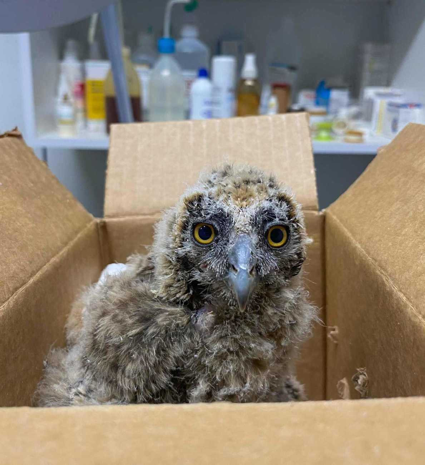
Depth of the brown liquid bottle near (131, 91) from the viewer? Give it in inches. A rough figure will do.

54 inches

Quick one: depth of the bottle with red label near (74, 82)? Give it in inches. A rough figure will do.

55 inches

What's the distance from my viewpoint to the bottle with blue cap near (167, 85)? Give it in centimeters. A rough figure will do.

136 centimeters

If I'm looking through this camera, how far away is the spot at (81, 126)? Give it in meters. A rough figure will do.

1.44 meters

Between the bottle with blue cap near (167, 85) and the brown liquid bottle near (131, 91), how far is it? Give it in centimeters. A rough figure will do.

8 centimeters

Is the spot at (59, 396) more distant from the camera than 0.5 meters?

yes

